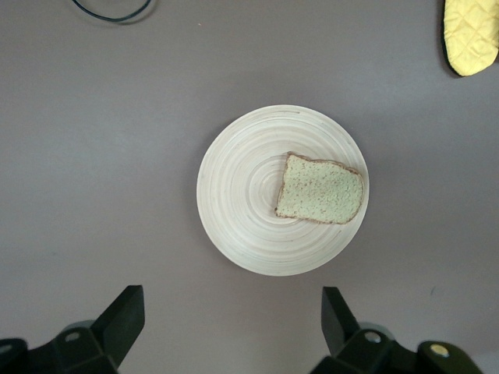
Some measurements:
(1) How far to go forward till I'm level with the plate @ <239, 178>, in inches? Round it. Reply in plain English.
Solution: Depth-wise, along the approach, the plate @ <239, 178> lies in front of the fingers by 15 in.
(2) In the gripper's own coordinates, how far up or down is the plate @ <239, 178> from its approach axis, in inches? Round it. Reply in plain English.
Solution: The up/down offset of the plate @ <239, 178> from the tool axis, in gripper coordinates, is 2 in up.
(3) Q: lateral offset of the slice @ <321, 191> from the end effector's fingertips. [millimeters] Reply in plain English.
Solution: With respect to the gripper tips, the lateral displacement of the slice @ <321, 191> is 132 mm to the right.
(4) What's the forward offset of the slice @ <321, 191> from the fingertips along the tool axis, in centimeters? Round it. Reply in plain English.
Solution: The approach-axis offset between the TCP and the slice @ <321, 191> is 37 cm.
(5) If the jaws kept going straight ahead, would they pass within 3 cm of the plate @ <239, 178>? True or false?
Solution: False
